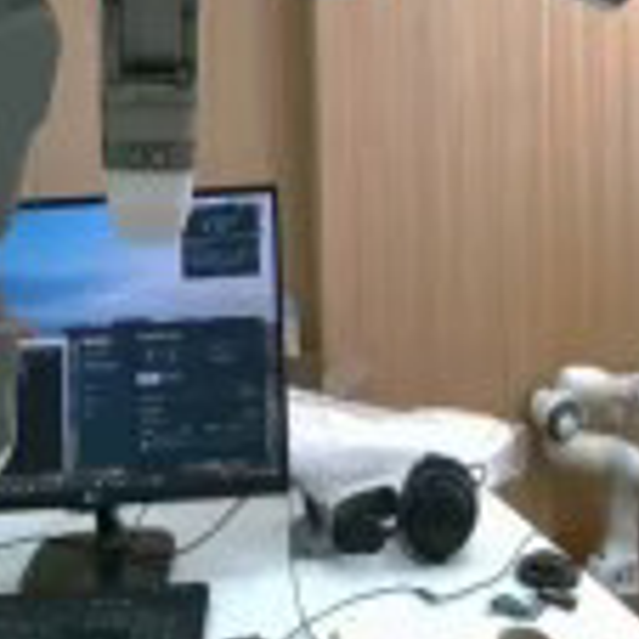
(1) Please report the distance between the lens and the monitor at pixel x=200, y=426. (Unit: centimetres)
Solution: 106.5 centimeters
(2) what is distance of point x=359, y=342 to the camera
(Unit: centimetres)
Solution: 269.5 centimeters
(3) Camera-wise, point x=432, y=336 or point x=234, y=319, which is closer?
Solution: point x=234, y=319
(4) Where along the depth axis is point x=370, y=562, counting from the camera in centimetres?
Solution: 109.3 centimeters
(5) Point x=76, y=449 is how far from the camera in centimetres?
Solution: 105.5 centimeters
